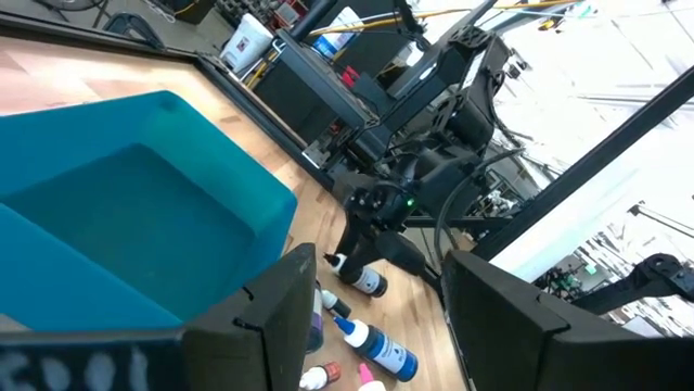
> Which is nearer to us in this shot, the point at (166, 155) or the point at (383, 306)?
The point at (166, 155)
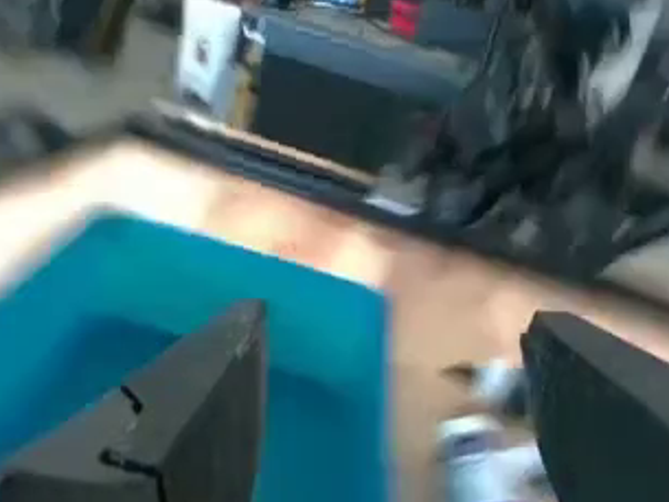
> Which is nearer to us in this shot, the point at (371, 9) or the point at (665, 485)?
The point at (665, 485)
